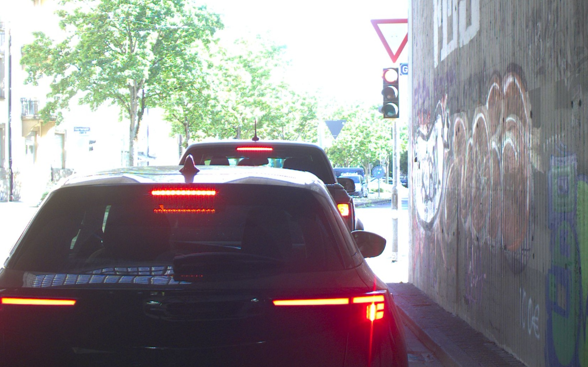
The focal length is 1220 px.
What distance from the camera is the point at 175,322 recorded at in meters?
4.26

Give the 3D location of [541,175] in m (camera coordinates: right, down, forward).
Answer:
(1.74, -0.06, 8.60)

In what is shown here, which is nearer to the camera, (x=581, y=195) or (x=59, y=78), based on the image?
(x=581, y=195)

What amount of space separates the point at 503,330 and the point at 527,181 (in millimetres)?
1518

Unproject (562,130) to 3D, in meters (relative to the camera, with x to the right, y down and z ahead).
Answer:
(1.74, -0.34, 7.94)

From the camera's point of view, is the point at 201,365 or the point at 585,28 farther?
the point at 585,28

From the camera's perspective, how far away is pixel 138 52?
5837cm

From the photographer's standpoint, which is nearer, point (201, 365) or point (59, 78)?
point (201, 365)

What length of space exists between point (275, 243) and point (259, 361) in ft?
1.57

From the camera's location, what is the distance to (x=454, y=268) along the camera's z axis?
12.8 metres

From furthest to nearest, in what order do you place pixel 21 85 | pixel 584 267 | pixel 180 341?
pixel 21 85
pixel 584 267
pixel 180 341

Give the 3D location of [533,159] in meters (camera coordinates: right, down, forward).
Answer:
(1.73, -0.17, 8.82)

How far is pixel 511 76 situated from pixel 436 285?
4.89 m

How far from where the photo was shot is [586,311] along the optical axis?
732 cm

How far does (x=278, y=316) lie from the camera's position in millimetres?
4313

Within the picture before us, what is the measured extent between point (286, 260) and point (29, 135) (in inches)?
2304

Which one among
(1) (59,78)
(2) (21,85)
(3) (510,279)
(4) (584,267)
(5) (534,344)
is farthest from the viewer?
(1) (59,78)

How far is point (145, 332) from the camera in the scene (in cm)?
434

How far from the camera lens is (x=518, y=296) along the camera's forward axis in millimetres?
9464

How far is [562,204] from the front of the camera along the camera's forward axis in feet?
26.3

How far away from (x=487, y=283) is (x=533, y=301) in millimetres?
1964

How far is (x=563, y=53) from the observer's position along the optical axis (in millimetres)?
7942

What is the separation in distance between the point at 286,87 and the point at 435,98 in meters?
63.8
